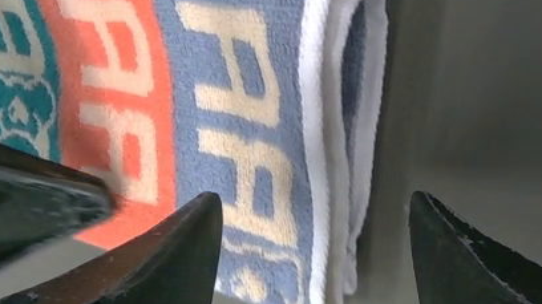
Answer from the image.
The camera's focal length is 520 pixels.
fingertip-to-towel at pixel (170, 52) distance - 68 mm.
